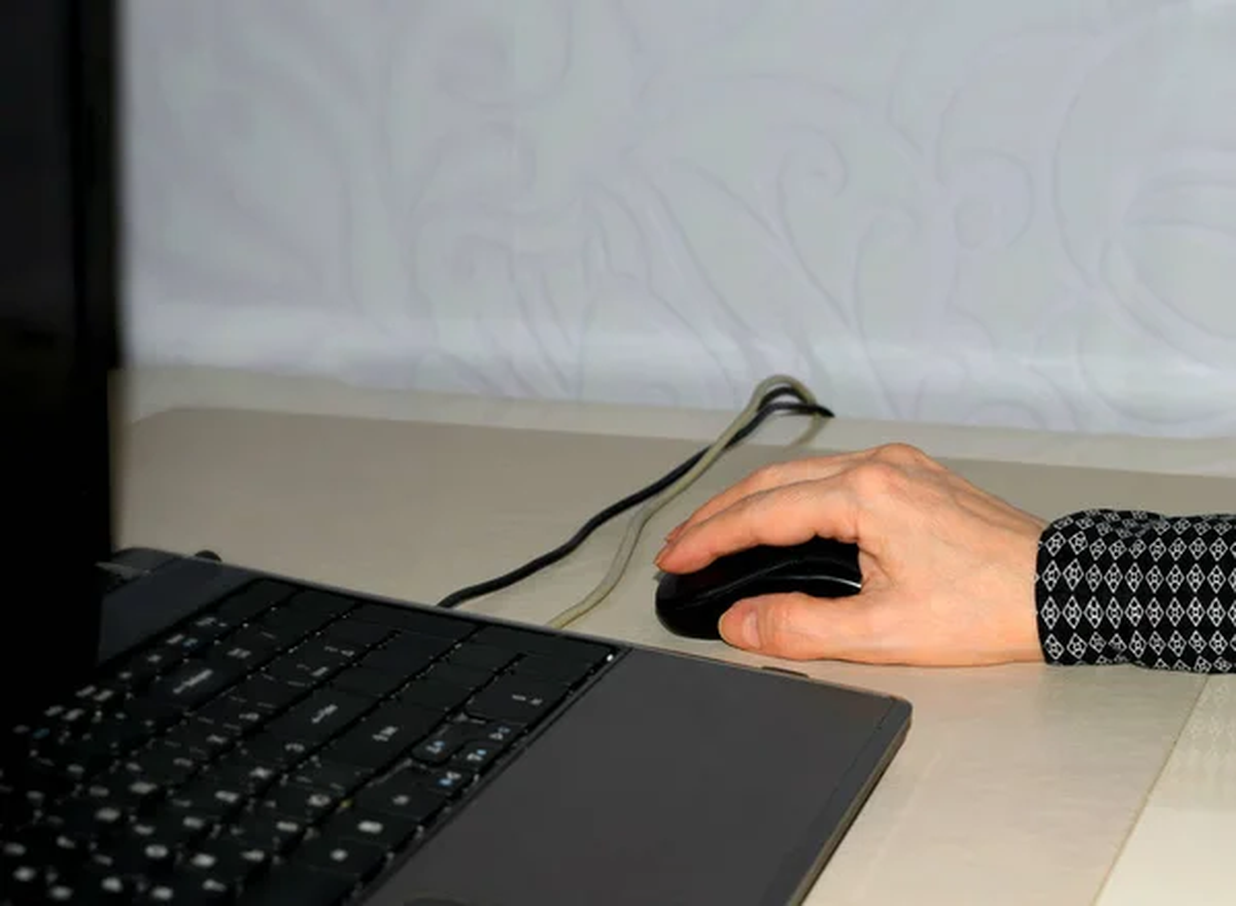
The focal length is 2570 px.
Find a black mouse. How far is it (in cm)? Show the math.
Pixel: (752, 581)
Endpoints: (656, 608), (857, 556)
Size in pixels = √((857 - 656)² + (608 - 556)²) = 208 px
Actual size ≈ 9.3 cm
Depth = focal length × actual size / size in pixels = 2570 × 9.3 / 208 = 114.9 cm
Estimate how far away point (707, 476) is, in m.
1.39
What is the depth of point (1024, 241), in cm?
146.1
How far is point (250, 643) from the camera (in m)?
1.01
